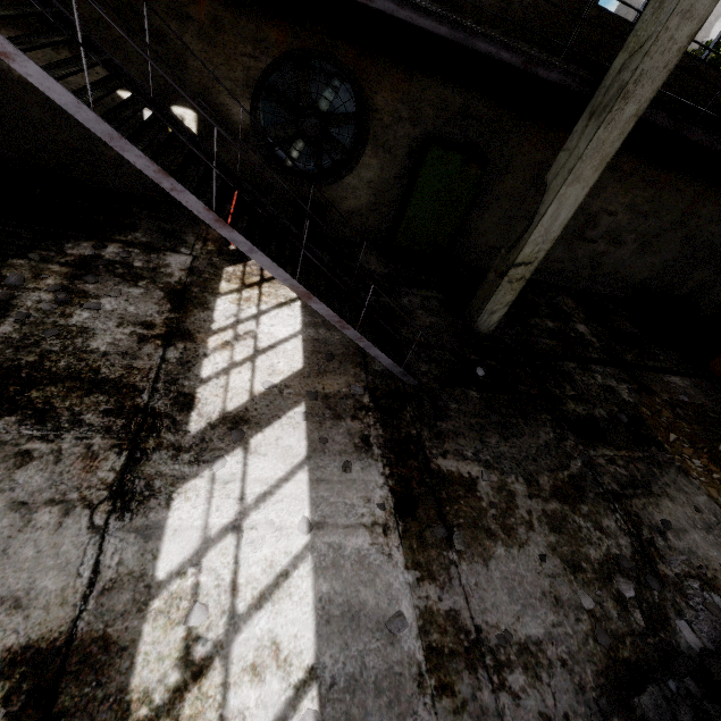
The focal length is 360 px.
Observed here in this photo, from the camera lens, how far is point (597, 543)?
4476 millimetres

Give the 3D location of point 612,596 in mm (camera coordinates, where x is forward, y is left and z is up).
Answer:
(4026, -2794, -2617)

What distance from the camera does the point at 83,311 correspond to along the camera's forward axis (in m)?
4.76

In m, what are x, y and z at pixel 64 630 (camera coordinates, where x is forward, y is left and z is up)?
(2.62, 2.14, -1.95)

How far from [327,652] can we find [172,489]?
200 cm

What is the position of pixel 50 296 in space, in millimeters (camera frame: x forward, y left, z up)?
(4774, 4072, 838)

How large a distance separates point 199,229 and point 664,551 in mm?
8912

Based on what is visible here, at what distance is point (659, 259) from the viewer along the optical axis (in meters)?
10.3

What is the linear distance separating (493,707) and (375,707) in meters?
1.03

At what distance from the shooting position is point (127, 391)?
162 inches

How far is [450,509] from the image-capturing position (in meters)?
4.23

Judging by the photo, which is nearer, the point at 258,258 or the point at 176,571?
the point at 176,571

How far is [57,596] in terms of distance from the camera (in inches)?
108

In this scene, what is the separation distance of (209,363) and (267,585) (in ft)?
8.96

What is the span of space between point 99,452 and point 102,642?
5.33 feet

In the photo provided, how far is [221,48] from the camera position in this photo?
5905mm

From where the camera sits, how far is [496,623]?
11.4 ft

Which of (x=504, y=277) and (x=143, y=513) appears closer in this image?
(x=143, y=513)

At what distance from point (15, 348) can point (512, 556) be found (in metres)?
6.05

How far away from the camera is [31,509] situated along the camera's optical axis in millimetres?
3082

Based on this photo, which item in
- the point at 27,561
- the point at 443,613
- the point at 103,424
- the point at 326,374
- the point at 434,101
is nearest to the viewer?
the point at 27,561

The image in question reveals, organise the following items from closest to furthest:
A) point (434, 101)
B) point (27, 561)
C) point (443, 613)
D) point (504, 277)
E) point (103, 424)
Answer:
point (27, 561)
point (443, 613)
point (103, 424)
point (504, 277)
point (434, 101)

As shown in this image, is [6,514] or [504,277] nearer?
[6,514]
